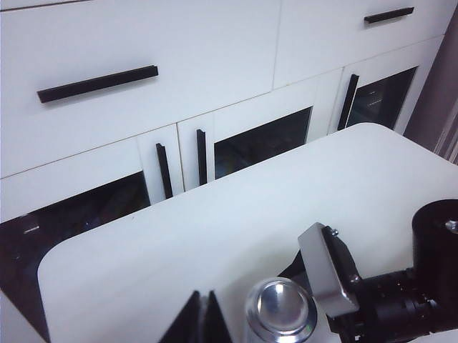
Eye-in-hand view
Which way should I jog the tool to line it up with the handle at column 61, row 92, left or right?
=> left
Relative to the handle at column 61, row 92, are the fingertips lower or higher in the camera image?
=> lower
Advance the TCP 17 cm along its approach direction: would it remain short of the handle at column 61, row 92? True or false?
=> true
